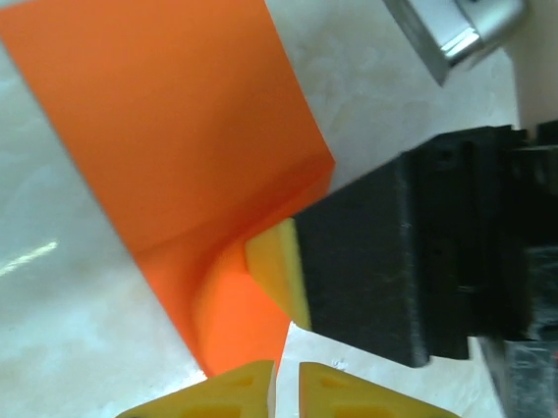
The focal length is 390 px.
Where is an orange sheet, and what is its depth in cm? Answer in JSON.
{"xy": [172, 100], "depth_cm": 14.8}
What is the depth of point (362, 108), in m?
0.19
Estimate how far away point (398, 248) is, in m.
0.10
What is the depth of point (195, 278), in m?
0.16
